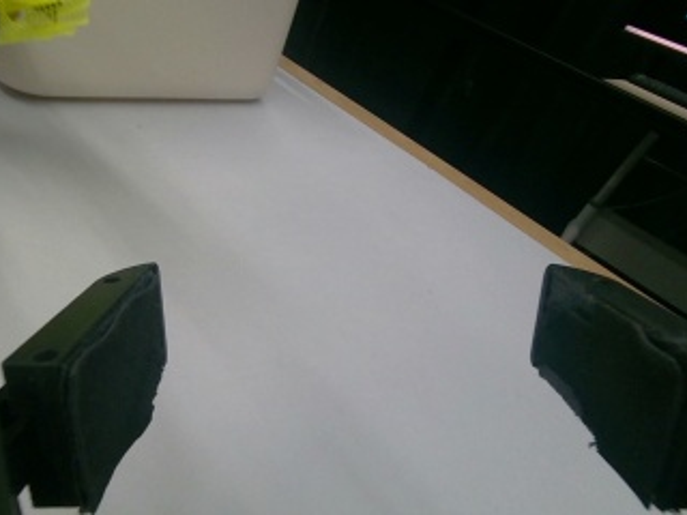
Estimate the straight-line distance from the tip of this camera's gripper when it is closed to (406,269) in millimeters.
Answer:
217

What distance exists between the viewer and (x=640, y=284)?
1588 mm

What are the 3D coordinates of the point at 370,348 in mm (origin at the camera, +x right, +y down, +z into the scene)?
(14, 49, 252)

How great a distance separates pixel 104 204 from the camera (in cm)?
26.0

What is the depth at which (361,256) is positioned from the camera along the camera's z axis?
0.318m

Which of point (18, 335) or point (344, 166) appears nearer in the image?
point (18, 335)

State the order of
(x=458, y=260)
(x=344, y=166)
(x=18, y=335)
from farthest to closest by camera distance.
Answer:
1. (x=344, y=166)
2. (x=458, y=260)
3. (x=18, y=335)

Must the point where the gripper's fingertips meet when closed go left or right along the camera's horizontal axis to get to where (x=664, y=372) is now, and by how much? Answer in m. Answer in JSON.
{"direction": "right", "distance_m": 0.046}

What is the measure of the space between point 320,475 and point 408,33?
1.490m

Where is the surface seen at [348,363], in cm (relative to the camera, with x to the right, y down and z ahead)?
(0.2, 5.4, 23.7)

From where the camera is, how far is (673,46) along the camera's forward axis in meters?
1.368

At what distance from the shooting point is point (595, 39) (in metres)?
1.467

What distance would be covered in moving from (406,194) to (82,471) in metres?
0.381

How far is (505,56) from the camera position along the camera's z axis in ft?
3.673

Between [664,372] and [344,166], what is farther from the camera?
[344,166]

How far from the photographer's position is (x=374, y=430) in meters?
0.212

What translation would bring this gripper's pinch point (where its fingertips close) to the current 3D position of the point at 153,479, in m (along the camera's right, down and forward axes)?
(-0.067, 0.072, 0.047)

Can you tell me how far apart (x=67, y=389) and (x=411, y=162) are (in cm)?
45.5

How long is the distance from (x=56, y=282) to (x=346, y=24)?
1.465 m

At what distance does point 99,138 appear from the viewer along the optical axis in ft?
1.017

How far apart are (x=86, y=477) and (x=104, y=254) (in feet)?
0.629

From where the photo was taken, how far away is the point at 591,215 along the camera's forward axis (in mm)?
1596

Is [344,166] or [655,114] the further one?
[655,114]

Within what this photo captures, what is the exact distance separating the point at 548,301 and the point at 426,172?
0.394m

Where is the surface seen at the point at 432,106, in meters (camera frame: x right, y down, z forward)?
(0.289, -0.495, 1.549)

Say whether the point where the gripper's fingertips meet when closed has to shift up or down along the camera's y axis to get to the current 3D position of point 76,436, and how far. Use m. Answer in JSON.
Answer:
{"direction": "down", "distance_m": 0.018}

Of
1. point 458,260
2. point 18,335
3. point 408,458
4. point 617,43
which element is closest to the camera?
point 18,335
